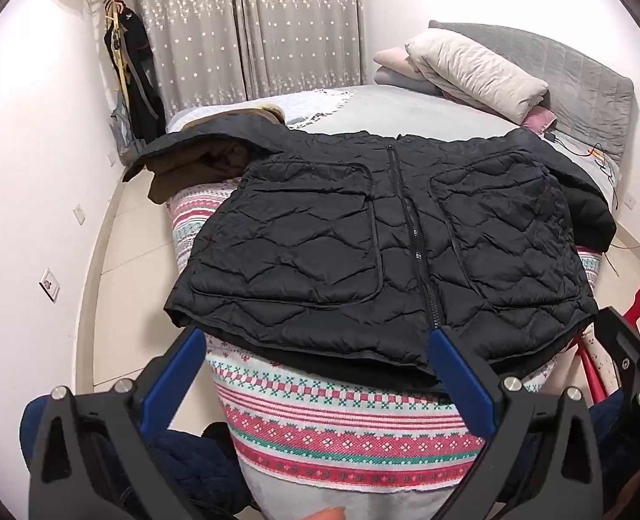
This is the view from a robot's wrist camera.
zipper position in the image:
(x=417, y=250)
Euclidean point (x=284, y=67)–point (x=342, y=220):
2.668 meters
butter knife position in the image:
not visible
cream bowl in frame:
no
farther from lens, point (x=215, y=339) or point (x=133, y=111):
point (x=133, y=111)
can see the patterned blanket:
yes
